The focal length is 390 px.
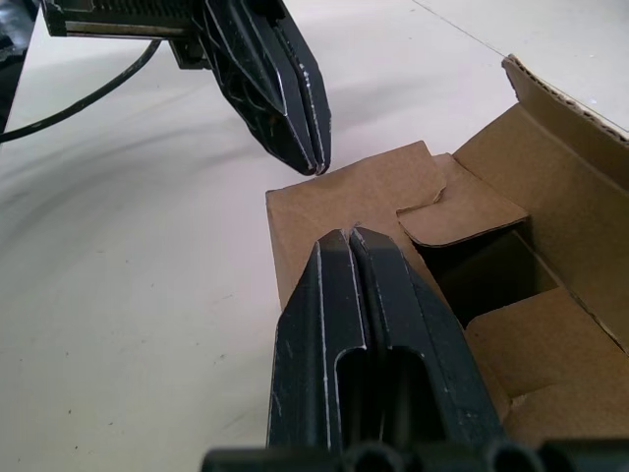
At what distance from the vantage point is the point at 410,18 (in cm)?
34.2

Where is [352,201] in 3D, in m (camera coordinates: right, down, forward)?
(0.011, -0.010, 0.120)

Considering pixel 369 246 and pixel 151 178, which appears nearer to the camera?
pixel 369 246

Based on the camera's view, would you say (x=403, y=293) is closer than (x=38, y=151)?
Yes

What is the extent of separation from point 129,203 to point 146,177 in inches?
0.79

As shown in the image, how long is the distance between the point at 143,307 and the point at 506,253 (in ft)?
0.476

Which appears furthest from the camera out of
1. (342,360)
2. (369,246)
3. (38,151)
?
(38,151)

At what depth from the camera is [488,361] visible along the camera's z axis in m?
0.085

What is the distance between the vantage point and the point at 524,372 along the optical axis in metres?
0.082

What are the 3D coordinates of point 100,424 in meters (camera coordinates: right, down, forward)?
(-0.079, 0.069, 0.137)

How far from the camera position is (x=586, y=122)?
0.073 meters

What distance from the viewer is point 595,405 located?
0.253ft

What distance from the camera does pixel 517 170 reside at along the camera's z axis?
0.106m

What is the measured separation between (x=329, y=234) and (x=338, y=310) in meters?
0.036

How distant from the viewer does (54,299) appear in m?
0.173

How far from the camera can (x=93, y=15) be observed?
0.126 m

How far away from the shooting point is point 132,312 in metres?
0.166

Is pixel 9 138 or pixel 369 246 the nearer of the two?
pixel 369 246

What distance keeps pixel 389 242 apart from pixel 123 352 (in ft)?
0.408

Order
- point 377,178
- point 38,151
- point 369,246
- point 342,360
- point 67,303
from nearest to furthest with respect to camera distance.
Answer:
1. point 342,360
2. point 369,246
3. point 377,178
4. point 67,303
5. point 38,151

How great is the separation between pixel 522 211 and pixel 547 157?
0.018 m

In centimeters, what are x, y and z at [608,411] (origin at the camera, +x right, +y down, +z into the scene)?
(5.9, 3.6, 7.7)

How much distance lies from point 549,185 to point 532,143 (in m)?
0.012
